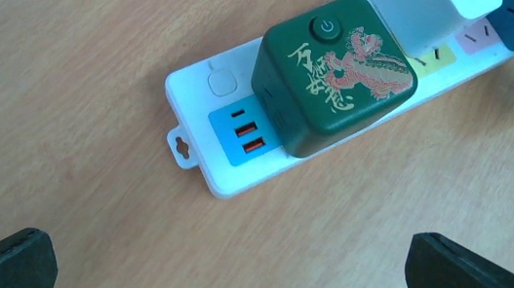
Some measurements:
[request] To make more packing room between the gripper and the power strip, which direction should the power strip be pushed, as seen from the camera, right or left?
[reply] Right.
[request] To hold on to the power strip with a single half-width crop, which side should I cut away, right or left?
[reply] Left.
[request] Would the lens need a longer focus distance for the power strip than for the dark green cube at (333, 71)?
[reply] Yes.
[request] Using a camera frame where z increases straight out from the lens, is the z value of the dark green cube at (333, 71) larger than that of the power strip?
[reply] No.
